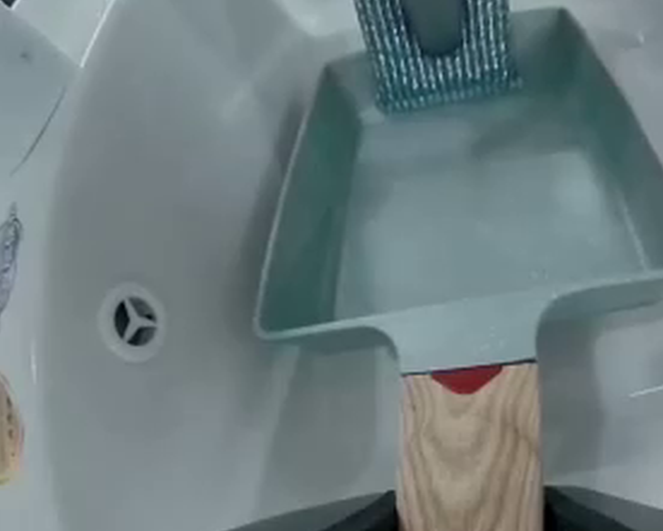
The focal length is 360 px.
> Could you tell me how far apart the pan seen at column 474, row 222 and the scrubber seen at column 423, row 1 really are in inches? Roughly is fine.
4
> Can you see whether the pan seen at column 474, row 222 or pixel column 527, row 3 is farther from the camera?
pixel column 527, row 3
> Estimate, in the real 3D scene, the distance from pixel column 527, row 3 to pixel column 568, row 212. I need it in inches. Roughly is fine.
7
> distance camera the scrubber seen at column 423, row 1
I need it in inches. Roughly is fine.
6
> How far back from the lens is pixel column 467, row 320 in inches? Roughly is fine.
4
